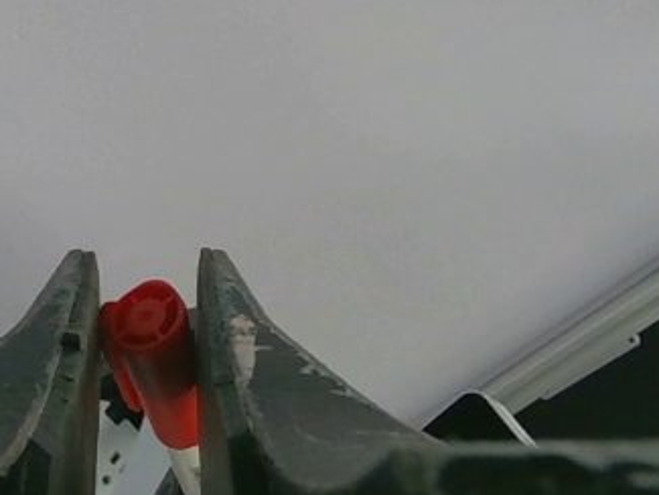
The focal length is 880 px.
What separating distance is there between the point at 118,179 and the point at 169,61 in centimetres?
10.6

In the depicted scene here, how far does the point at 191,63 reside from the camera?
2.222 feet

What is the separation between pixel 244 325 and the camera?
108 mm

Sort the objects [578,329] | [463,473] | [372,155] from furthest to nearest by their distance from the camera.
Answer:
[578,329]
[372,155]
[463,473]

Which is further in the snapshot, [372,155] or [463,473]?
[372,155]

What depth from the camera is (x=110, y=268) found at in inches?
28.58

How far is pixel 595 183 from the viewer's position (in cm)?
77.6

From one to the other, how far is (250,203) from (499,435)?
437mm

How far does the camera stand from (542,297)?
80.7 centimetres

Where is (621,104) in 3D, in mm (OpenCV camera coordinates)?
(230, -118, 755)

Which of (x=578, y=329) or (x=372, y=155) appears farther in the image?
(x=578, y=329)

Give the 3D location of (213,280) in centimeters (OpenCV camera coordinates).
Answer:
(-1.7, 0.5, 12.6)

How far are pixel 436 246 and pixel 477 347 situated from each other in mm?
105

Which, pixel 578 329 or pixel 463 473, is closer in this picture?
pixel 463 473

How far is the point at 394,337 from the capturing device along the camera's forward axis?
2.611 feet

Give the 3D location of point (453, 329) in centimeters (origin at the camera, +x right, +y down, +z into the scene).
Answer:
(10.2, 6.9, 80.4)

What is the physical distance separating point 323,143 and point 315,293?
13.2 centimetres

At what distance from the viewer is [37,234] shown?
2.309ft

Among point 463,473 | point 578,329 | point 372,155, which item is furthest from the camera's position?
point 578,329

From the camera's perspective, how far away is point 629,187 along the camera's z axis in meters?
0.78

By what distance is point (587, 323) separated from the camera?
0.82m

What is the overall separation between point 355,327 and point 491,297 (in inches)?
4.67

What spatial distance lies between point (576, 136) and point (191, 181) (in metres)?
0.32
